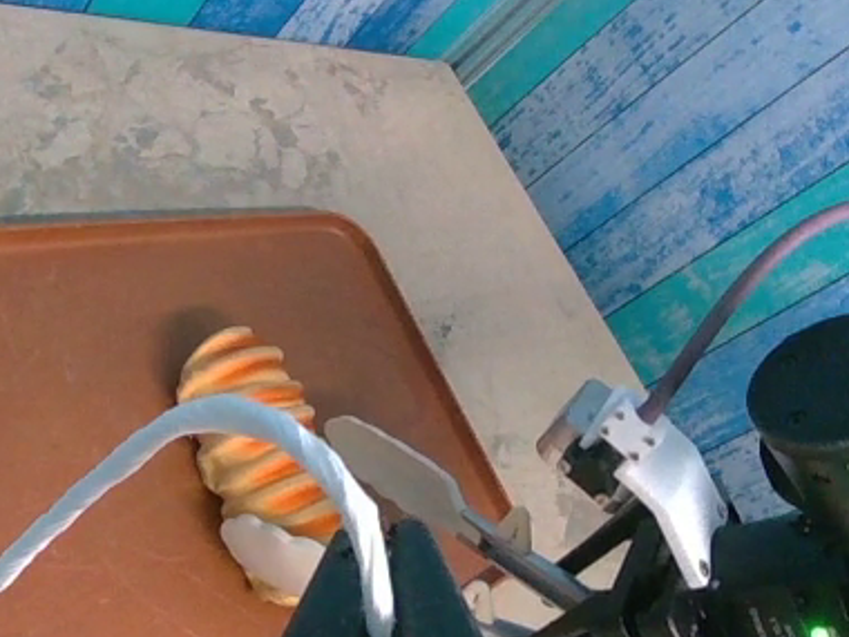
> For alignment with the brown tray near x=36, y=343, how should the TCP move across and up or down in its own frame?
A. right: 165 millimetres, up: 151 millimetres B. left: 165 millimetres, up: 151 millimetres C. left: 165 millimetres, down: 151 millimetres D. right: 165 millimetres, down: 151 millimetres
C
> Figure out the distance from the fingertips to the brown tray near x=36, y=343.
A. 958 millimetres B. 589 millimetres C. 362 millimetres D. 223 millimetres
C
